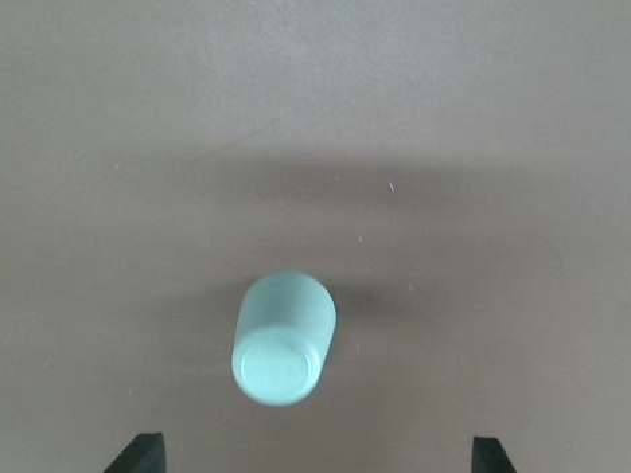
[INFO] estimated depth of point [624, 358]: 40 centimeters
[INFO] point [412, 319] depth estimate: 40 centimeters
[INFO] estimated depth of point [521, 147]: 37 centimeters
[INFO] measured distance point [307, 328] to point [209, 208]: 12 centimeters
